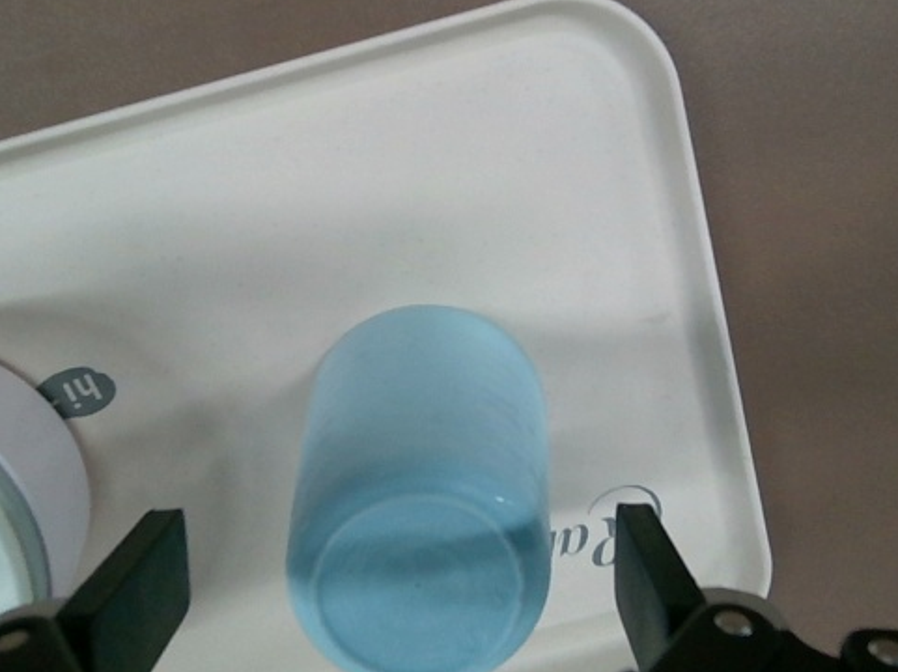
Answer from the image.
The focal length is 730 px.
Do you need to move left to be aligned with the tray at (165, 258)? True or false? True.
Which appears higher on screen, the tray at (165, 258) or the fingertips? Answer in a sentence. In the photo, the tray at (165, 258) appears higher than the fingertips.
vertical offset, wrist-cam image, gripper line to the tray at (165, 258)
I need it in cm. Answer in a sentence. In the end effector's frame, the tray at (165, 258)'s up/down displacement from the approach line is 5.4 centimeters up.
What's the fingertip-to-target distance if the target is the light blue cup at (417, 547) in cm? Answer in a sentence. The gap between the jaw tips and the light blue cup at (417, 547) is about 2.8 centimeters.
